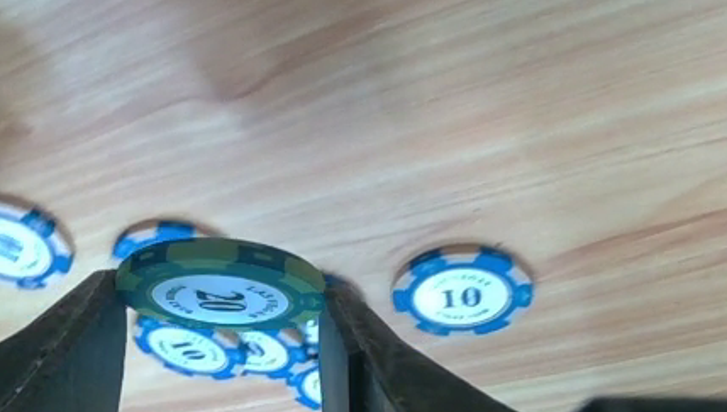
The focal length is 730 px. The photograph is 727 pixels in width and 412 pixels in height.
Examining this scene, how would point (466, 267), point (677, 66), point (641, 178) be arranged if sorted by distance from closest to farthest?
point (677, 66) < point (641, 178) < point (466, 267)

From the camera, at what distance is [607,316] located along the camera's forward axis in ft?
0.751

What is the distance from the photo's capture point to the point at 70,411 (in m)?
0.101

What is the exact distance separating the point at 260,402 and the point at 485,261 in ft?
0.373

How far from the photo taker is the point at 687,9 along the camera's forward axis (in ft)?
0.510

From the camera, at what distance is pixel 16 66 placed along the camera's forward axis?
162 millimetres

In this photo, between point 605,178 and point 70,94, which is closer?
point 70,94

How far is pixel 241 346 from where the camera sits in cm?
23.2

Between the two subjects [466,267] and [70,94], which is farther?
[466,267]

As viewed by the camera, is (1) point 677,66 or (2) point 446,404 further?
(1) point 677,66

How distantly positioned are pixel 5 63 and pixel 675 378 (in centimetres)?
22.4

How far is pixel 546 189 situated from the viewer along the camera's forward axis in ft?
0.627

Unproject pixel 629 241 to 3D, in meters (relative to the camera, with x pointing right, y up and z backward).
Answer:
(0.069, -0.009, -0.206)

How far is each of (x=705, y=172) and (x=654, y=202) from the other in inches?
0.54

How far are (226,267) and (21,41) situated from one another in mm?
80

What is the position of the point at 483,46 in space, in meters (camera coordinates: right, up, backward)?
(0.025, 0.034, -0.161)

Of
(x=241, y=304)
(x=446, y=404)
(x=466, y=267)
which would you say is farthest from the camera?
(x=466, y=267)

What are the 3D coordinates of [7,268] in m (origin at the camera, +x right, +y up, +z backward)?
(-0.111, -0.020, -0.212)

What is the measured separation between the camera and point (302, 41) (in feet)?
0.521

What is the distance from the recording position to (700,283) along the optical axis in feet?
0.715

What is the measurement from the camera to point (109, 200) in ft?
0.639

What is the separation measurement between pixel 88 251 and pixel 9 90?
0.060 m

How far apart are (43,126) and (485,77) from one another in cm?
10.8
